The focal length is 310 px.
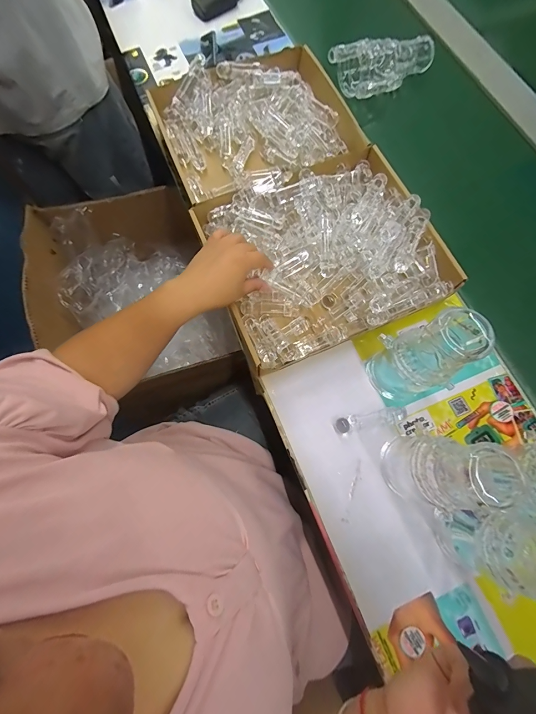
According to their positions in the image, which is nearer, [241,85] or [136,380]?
[136,380]

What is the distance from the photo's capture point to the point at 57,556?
0.646 ft

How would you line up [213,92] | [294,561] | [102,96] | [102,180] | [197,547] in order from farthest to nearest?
1. [102,180]
2. [102,96]
3. [213,92]
4. [294,561]
5. [197,547]

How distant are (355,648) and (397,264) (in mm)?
571

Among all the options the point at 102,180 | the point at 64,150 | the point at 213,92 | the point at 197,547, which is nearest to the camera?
the point at 197,547

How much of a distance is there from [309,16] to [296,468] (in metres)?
1.43

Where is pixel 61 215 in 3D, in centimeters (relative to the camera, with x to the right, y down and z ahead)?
(-43.9, -30.2, 66.5)

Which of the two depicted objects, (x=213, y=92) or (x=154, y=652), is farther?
(x=213, y=92)

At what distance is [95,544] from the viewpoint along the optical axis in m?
0.21

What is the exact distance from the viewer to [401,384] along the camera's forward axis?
1.407 feet

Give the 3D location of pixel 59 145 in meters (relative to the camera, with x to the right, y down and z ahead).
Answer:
(-0.451, -0.458, 0.675)

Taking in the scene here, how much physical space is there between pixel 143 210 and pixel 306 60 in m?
0.44

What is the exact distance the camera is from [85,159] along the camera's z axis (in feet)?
2.43

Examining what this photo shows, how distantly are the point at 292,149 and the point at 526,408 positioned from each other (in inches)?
21.02

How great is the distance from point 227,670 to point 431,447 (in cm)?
25.0

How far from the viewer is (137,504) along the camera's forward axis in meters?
0.25

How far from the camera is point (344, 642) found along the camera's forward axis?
0.47 metres

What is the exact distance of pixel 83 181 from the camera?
78.9 centimetres

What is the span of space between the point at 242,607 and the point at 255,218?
0.48m

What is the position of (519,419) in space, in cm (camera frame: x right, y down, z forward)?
(34.2, 8.5, 42.5)

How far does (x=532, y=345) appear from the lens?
82.1cm

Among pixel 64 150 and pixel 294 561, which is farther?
pixel 64 150

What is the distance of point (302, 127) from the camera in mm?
530
